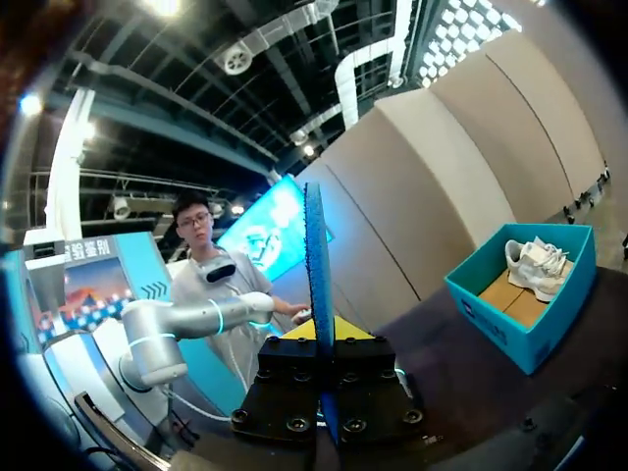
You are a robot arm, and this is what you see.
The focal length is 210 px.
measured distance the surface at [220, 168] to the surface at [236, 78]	3.07 m
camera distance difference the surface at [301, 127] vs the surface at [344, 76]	1.94 m
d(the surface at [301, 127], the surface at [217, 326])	6.87 m
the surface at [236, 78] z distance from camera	3.46 m
